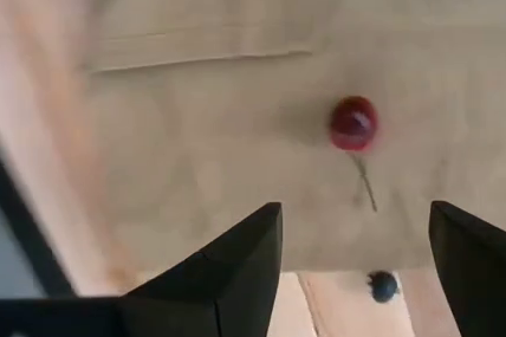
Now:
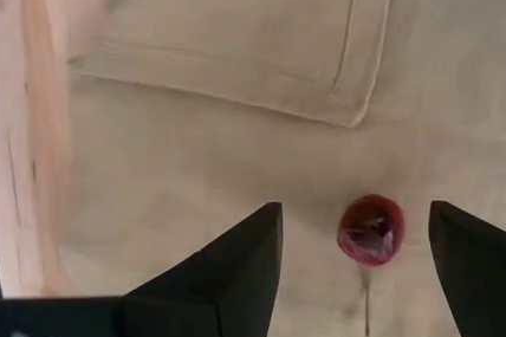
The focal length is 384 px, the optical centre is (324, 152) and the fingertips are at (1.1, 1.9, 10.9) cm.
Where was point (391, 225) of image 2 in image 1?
[367, 114]
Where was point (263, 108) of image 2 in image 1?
[241, 57]
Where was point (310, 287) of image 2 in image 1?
[319, 195]
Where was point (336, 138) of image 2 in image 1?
[303, 64]
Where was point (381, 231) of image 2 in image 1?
[360, 121]
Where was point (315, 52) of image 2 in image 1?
[267, 0]
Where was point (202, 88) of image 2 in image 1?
[191, 56]
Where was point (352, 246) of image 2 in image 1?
[344, 138]
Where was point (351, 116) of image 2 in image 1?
[308, 42]
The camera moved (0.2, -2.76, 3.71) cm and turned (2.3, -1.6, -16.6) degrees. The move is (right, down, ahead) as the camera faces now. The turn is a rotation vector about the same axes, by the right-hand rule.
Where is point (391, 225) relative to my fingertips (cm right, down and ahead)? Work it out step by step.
Match in image 1: (367, 114)
Lens distortion: small
Corrected for the turn = (367, 114) rotated by (-2.3, 1.6, 16.6) degrees = (385, 145)
Shift in y = 145 − 225 = -80 px
Pixels from centre = 145 − 152 = -7 px
Depth = (focal length × move down − pixels from centre × move ahead) / shift = (384 × (-2.76) − (-7) × 3.71) / (-80) = (-1059.84 − (-25.97)) / (-80) = -1033.87 / (-80) = 12.9 cm
Right of the camera = (x − centre x) × depth / focal length = (391 − 324) × 12.9 / 384 = 2.3 cm
Down from the camera = (y − centre y) × depth / focal length = (225 − 152) × 12.9 / 384 = 2.5 cm
Offset = (right, down, depth) − fingertips = (2.3, 2.5, 12.9) − (1.1, 1.9, 10.9) = (1.2, 0.6, 2.0) cm
Would the fingertips close on that exact spot? no
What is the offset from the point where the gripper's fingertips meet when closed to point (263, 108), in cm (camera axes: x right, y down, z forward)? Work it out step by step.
Match in image 1: (241, 57)
Lens distortion: small
Corrected for the turn = (241, 57) rotated by (-2.3, 1.6, 16.6) degrees = (281, 56)
Shift in y = 56 − 108 = -52 px
Pixels from centre = 56 − 152 = -96 px
Depth = (focal length × move down − pixels from centre × move ahead) / shift = (384 × (-2.76) − (-96) × 3.71) / (-52) = (-1059.84 − (-356.16)) / (-52) = -703.68 / (-52) = 13.5 cm
Right of the camera = (x − centre x) × depth / focal length = (263 − 324) × 13.5 / 384 = -2.1 cm
Down from the camera = (y − centre y) × depth / focal length = (108 − 152) × 13.5 / 384 = -1.5 cm
Offset = (right, down, depth) − fingertips = (-2.1, -1.5, 13.5) − (1.1, 1.9, 10.9) = (-3.2, -3.4, 2.6) cm
Would the fingertips close on that exact spot? no
